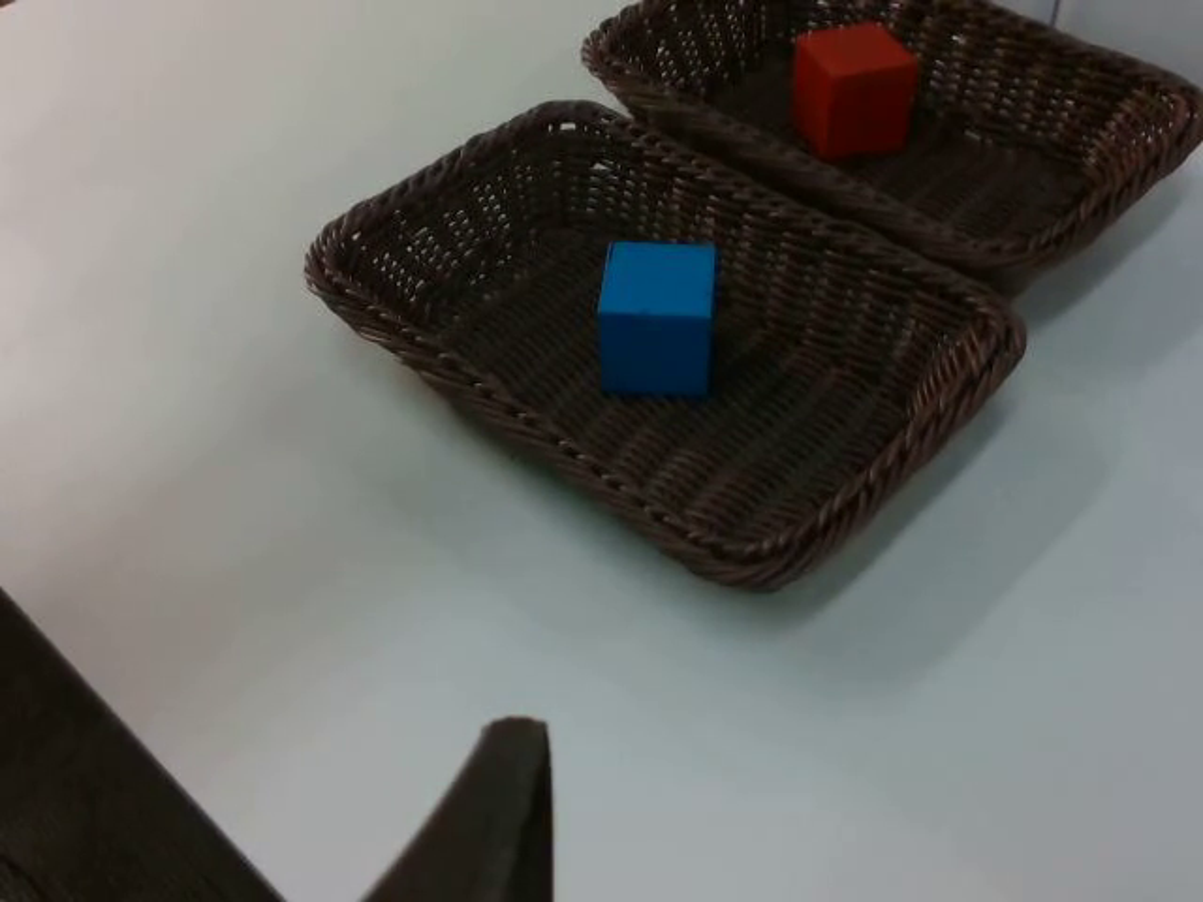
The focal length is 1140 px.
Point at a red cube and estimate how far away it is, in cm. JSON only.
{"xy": [854, 87], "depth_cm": 60.5}
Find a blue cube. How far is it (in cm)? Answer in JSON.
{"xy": [656, 316], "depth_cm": 49.9}
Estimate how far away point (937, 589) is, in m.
0.473
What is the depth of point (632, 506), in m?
0.433
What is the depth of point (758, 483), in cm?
49.7
